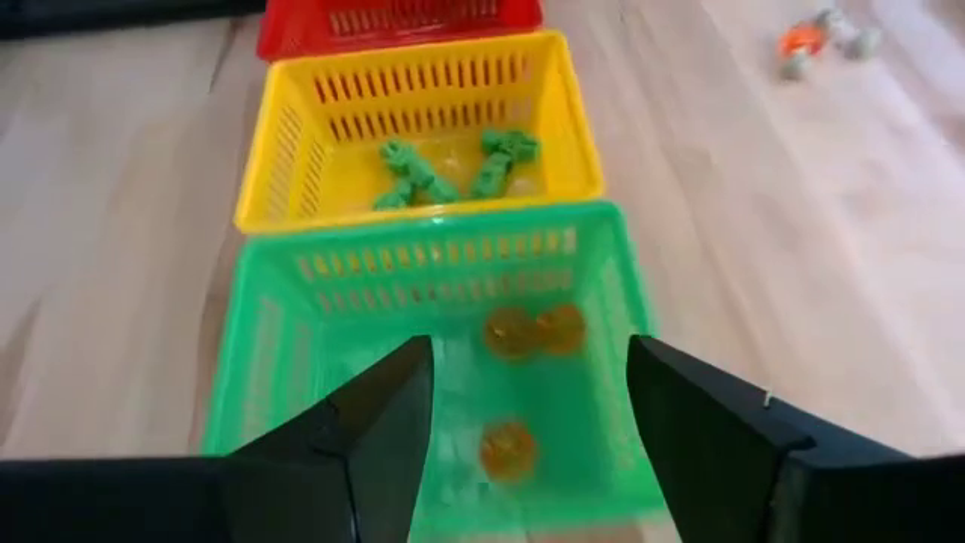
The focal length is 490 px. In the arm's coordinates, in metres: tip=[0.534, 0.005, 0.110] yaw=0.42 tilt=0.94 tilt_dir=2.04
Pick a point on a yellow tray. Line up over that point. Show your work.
Yellow tray: at (287, 151)
Where the gripper would land: (534, 459)
Offset right in the image ≈ -0.117 m
Offset up in the image ≈ 0.138 m
Image right, in the arm's axes = (cos(yaw), sin(yaw)) = (cos(0.42), sin(0.42)) = (0.913, 0.408)
Image up, in the arm's axes = (-sin(yaw), cos(yaw)) = (-0.408, 0.913)
Move = offset right × image right + offset up × image up = -0.117 × (0.913, 0.408) + 0.138 × (-0.408, 0.913) = (-0.163, 0.078) m
New position = tip + move = (0.534, 0.005) + (-0.163, 0.078) = (0.371, 0.083) m
Distance to move = √((-0.163)² + 0.078²) = 0.181 m
Lined up before moving (within 0.02 m)? 0.181 ≥ 0.02, so no
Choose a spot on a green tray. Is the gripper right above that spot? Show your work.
Green tray: at (272, 347)
Where the gripper would land: (534, 459)
Offset right in the image ≈ -0.102 m
Offset up in the image ≈ 0.036 m
Image right, in the arm's axes = (cos(yaw), sin(yaw)) = (cos(0.42), sin(0.42)) = (0.913, 0.408)
Image up, in the arm's axes = (-sin(yaw), cos(yaw)) = (-0.408, 0.913)
Move = offset right × image right + offset up × image up = -0.102 × (0.913, 0.408) + 0.036 × (-0.408, 0.913) = (-0.108, -0.009) m
New position = tip + move = (0.534, 0.005) + (-0.108, -0.009) = (0.426, -0.004) m
Distance to move = √((-0.108)² + (-0.009)²) = 0.108 m
Lined up (within 0.02 m)? 0.108 ≥ 0.02, so no
